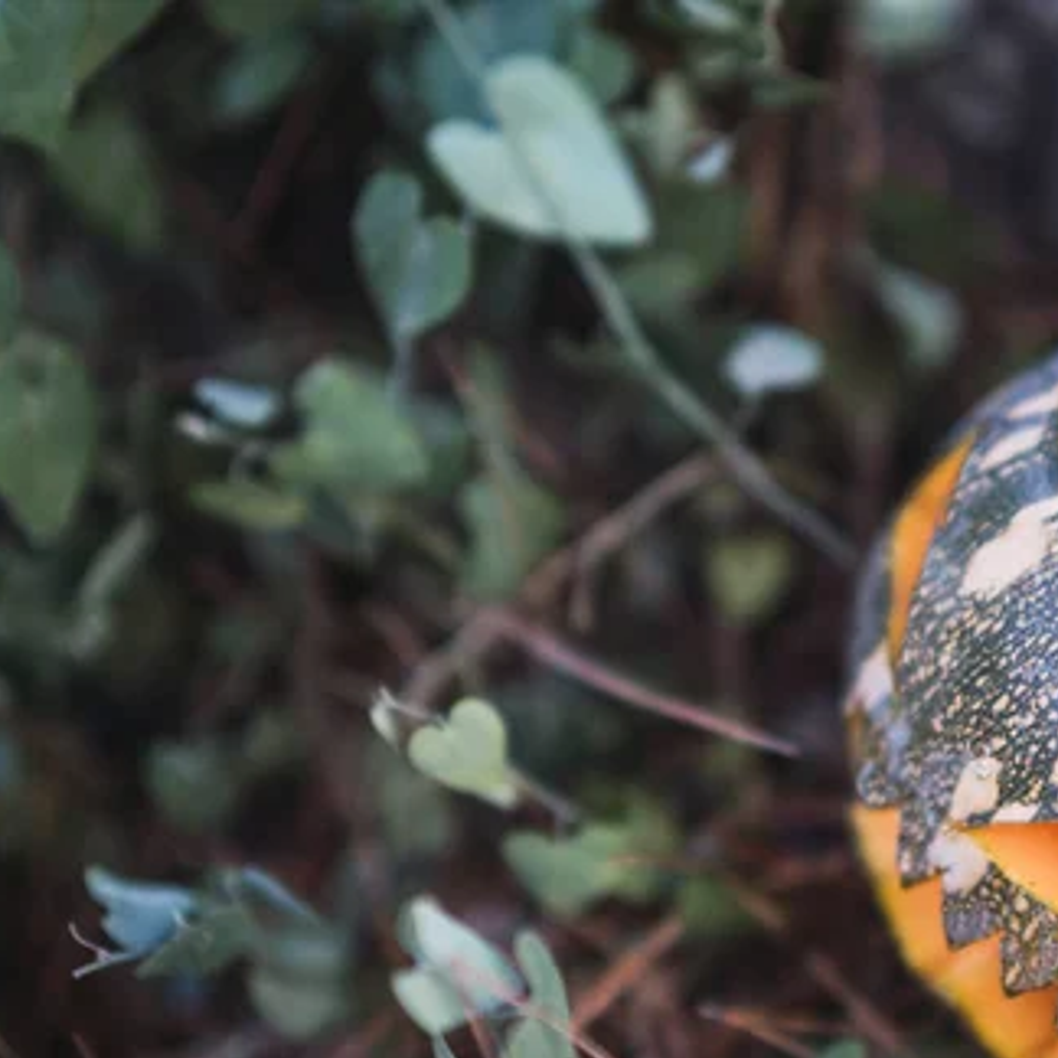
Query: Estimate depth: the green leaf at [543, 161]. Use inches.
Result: 24 inches
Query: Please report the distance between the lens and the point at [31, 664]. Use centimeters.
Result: 67 centimeters
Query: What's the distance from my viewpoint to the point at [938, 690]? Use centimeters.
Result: 52 centimeters
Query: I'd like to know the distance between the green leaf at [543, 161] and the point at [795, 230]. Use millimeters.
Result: 121 millimeters
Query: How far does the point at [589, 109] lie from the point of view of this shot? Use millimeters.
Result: 608 millimeters
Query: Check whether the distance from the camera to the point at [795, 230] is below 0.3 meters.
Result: No
